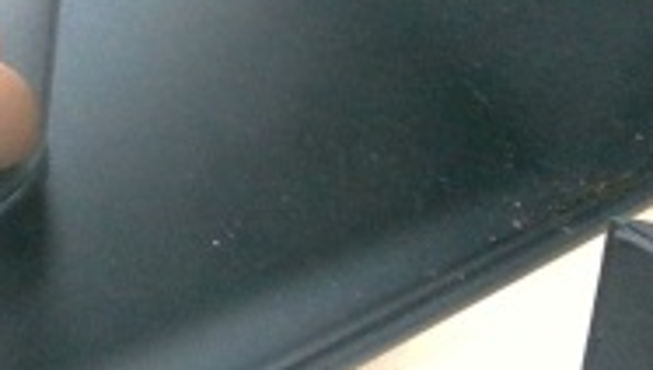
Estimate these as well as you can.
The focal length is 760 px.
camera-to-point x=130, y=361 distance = 144 mm
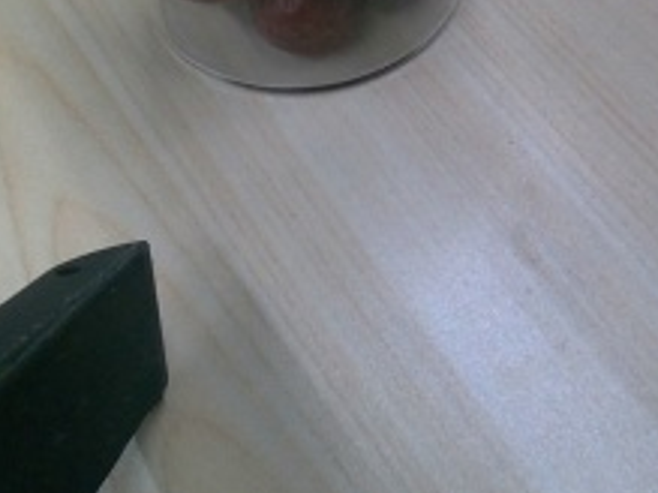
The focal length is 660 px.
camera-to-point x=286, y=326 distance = 103 mm
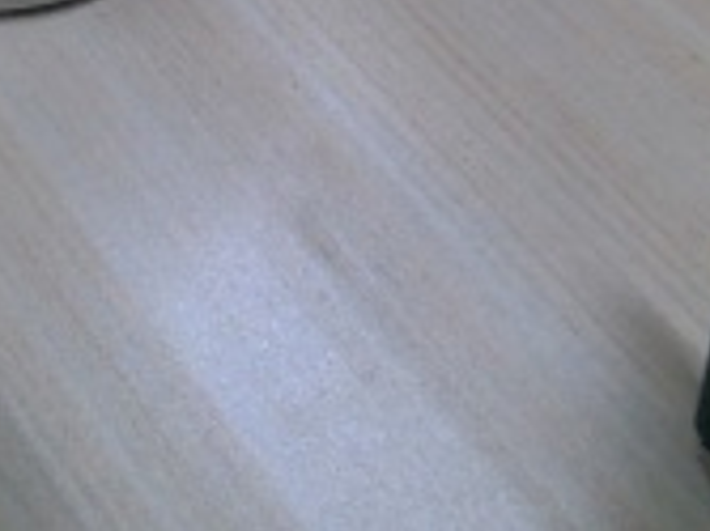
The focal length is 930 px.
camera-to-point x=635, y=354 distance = 109 mm
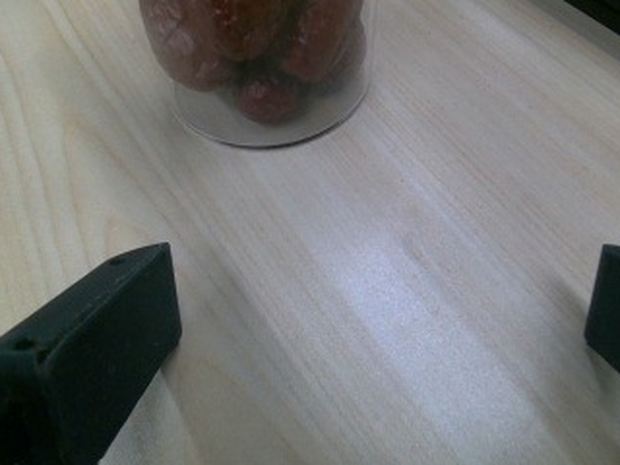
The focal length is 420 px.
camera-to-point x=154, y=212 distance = 114 mm
